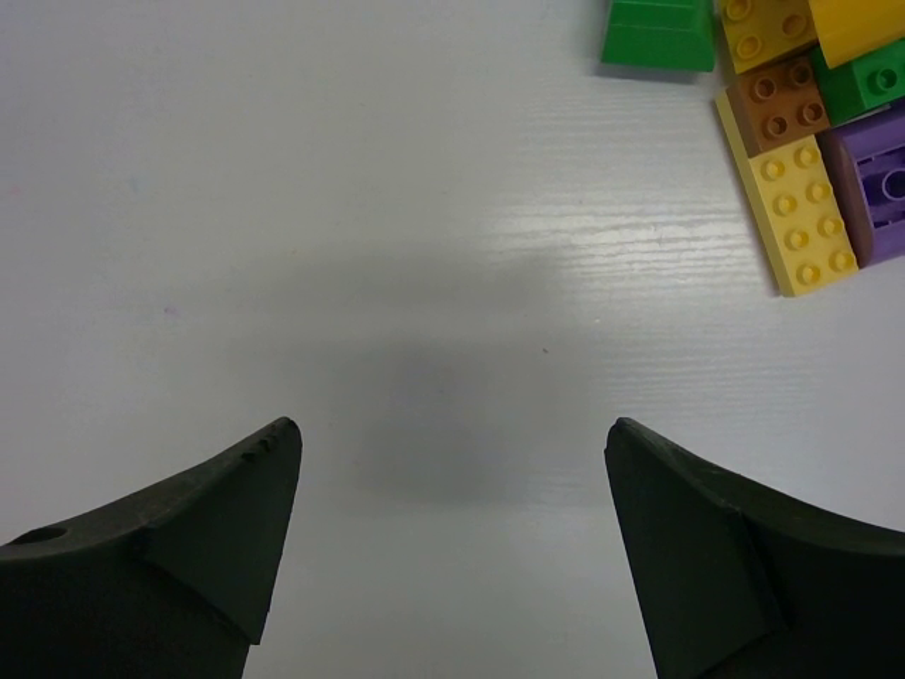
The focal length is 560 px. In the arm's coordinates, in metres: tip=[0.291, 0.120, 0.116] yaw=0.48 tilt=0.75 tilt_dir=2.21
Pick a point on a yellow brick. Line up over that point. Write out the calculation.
Yellow brick: pixel (786, 183)
Where the gripper would land: (493, 364)
Gap right in the picture ≈ 0.128 m
Gap up in the picture ≈ 0.082 m
Picture right, in the arm's axes = (cos(yaw), sin(yaw)) = (cos(0.48), sin(0.48)) = (0.887, 0.462)
Picture up, in the arm's axes = (-sin(yaw), cos(yaw)) = (-0.462, 0.887)
Move = gap right * picture right + gap up * picture up = 0.128 * (0.887, 0.462) + 0.082 * (-0.462, 0.887) = (0.076, 0.132) m
New position = tip + move = (0.291, 0.120) + (0.076, 0.132) = (0.367, 0.252) m
Length of the move = sqrt(0.076^2 + 0.132^2) = 0.152 m
Lined up to begin with (within 0.02 m)? 0.152 >= 0.02, so no
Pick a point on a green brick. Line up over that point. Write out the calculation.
Green brick: pixel (658, 34)
Where the gripper would land: (493, 364)
Gap right in the picture ≈ 0.070 m
Gap up in the picture ≈ 0.138 m
Picture right, in the arm's axes = (cos(yaw), sin(yaw)) = (cos(0.48), sin(0.48)) = (0.887, 0.462)
Picture up, in the arm's axes = (-sin(yaw), cos(yaw)) = (-0.462, 0.887)
Move = gap right * picture right + gap up * picture up = 0.070 * (0.887, 0.462) + 0.138 * (-0.462, 0.887) = (-0.002, 0.155) m
New position = tip + move = (0.291, 0.120) + (-0.002, 0.155) = (0.289, 0.275) m
Length of the move = sqrt((-0.002)^2 + 0.155^2) = 0.155 m
Lined up to begin with (within 0.02 m)? 0.155 >= 0.02, so no
